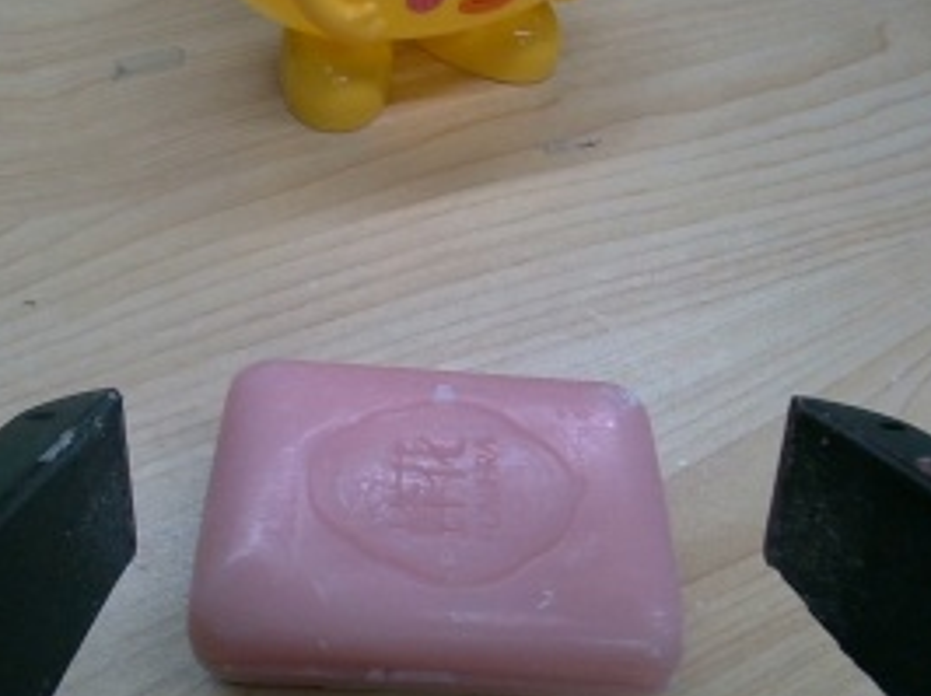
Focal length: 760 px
**Question:** Length of the pink soap bar?
(1) 38 millimetres (2) 19 millimetres (3) 75 millimetres (4) 149 millimetres
**Answer:** 3

**Question:** How wide must the gripper open to fit around the pink soap bar?
(1) 26 millimetres (2) 52 millimetres (3) 103 millimetres (4) 13 millimetres
**Answer:** 2

